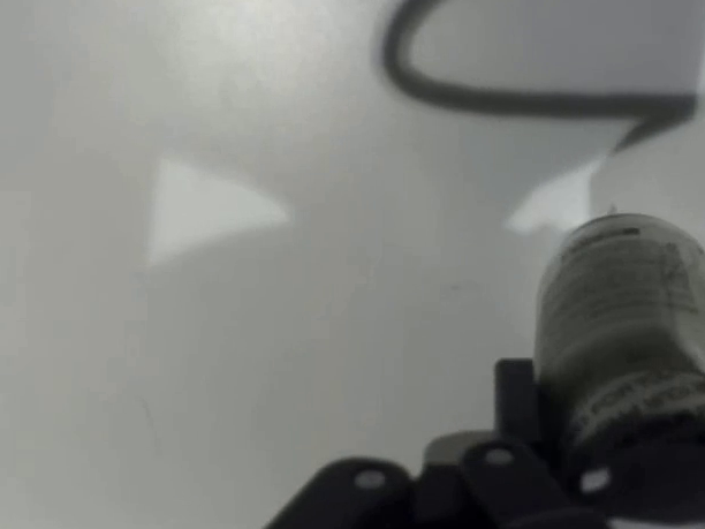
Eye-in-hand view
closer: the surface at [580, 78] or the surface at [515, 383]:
the surface at [515, 383]
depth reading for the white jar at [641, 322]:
146 millimetres
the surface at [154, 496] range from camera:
272 millimetres
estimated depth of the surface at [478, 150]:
202 millimetres
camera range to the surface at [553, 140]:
196 millimetres
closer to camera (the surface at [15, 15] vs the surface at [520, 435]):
the surface at [520, 435]
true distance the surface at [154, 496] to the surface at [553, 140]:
166 millimetres
